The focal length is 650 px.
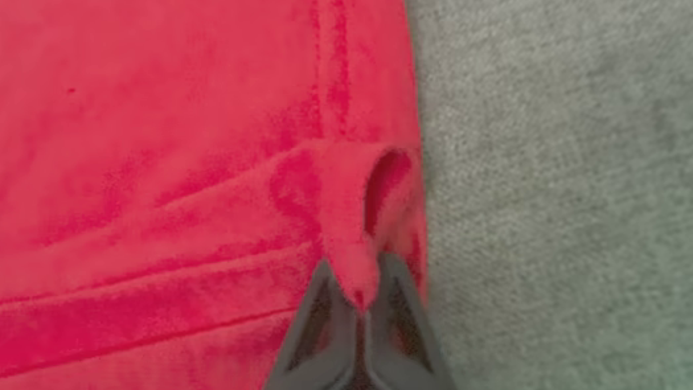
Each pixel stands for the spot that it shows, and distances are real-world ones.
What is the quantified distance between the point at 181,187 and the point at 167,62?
0.028 metres

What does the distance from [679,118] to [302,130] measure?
58mm

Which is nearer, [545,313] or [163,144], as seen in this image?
[545,313]

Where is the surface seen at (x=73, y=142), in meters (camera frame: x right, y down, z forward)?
(-0.053, -0.010, 0.127)

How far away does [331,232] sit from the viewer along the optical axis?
0.315ft

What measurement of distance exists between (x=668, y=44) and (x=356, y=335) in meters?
0.067

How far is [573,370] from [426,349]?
2.4 cm

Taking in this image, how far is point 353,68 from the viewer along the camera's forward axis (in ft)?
0.360

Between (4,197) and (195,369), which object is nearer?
(195,369)

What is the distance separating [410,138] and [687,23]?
47 millimetres

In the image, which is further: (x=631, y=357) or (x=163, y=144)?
(x=163, y=144)

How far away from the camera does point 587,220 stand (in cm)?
9.5

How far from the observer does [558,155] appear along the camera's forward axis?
0.329 ft

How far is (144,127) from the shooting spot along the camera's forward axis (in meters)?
0.121

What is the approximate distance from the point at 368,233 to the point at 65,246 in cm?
5.7

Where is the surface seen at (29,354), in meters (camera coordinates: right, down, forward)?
(-0.054, 0.027, 0.113)

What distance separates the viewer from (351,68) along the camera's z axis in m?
0.110

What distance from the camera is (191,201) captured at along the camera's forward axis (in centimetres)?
11.0

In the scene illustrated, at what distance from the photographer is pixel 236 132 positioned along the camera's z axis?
0.371 ft

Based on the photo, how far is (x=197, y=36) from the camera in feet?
0.411

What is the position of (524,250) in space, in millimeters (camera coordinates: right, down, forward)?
(26, 8, 97)
